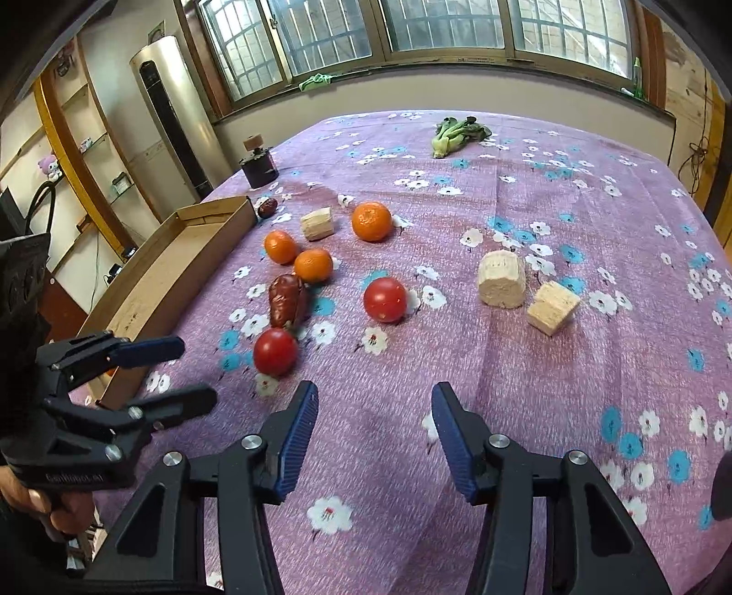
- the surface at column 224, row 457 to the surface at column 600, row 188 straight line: 17.3in
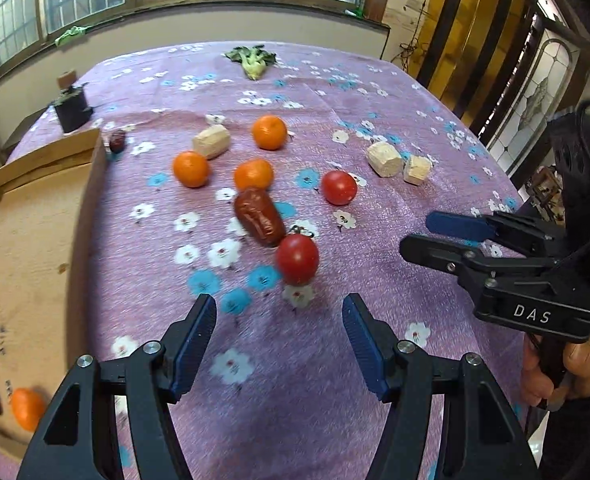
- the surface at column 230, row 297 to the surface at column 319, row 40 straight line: 55.2in
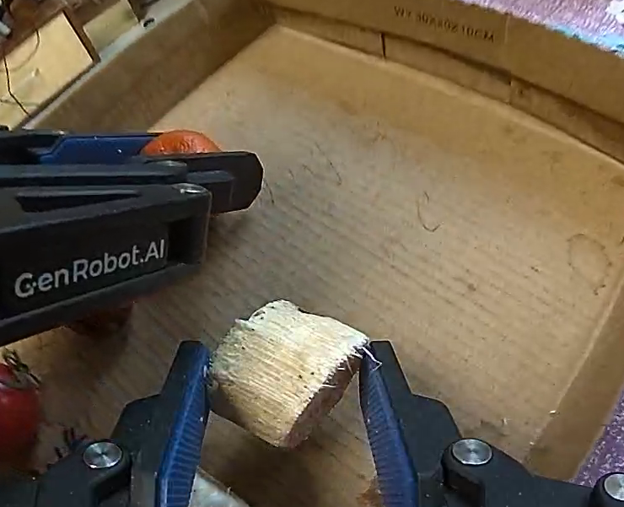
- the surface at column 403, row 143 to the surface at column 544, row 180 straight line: 2.1in
